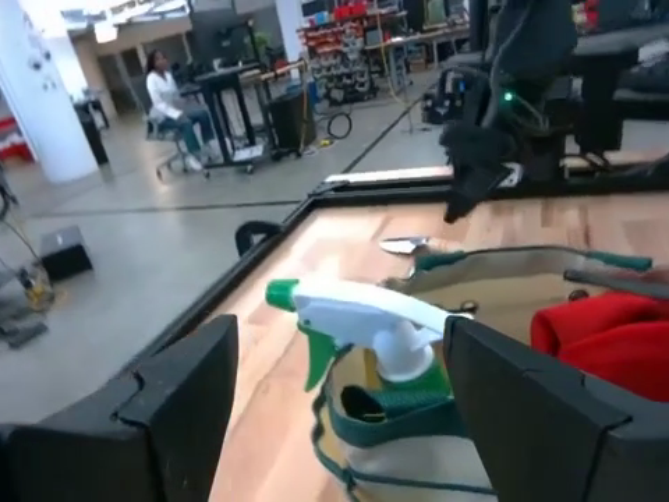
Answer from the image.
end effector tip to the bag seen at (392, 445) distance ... 0.10m.
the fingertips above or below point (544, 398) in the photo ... Above.
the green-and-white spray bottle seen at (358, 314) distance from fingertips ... 0.09m.
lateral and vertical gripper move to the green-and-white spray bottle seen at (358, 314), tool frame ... Right by 0.01m; down by 0.04m.
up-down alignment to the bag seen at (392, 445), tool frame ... Down by 0.08m.
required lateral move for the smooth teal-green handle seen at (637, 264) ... Right.
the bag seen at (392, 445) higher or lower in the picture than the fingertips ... Lower.
